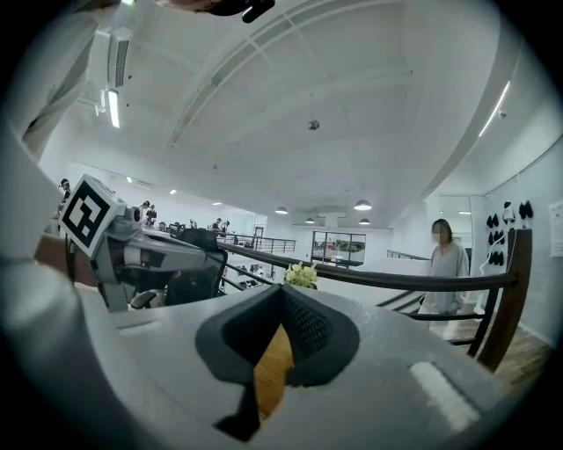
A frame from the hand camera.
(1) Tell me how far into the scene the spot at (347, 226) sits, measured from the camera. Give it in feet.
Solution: 19.6
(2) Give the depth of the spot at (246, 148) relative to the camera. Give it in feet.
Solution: 11.0
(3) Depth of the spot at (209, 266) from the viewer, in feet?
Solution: 3.3
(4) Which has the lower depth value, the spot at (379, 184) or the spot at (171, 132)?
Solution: spot at (171, 132)
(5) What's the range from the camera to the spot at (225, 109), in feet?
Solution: 7.1
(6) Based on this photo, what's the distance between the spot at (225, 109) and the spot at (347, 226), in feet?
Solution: 20.7
